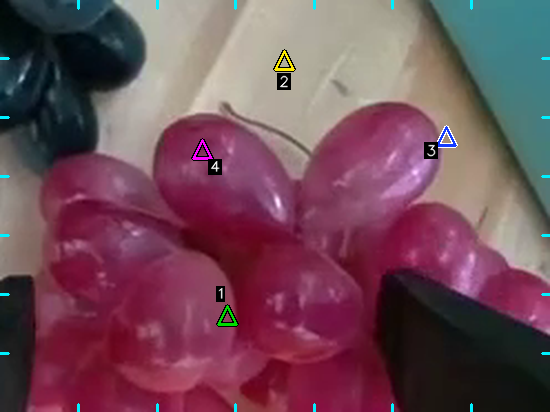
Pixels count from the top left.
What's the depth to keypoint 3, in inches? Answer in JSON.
{"result_in": 7.6}
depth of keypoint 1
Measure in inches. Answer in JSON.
{"result_in": 3.8}
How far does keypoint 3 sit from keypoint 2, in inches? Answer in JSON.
{"result_in": 2.0}
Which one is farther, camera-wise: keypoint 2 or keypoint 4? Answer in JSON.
{"result": "keypoint 2"}
